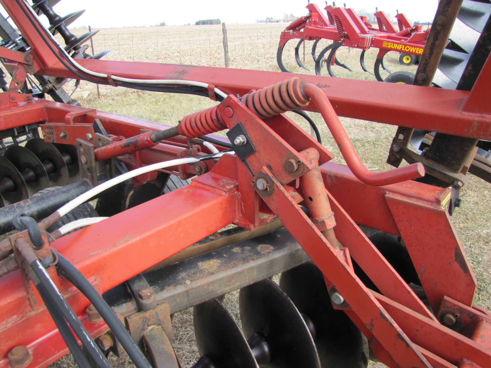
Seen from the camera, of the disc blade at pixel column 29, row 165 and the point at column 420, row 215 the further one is the disc blade at pixel column 29, row 165.
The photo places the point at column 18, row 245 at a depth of 2.12 metres.
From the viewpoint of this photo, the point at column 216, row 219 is 2.64 metres away.
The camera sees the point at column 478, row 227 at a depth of 4.66 metres.
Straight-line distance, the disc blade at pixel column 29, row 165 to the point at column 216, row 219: 2.20 metres.
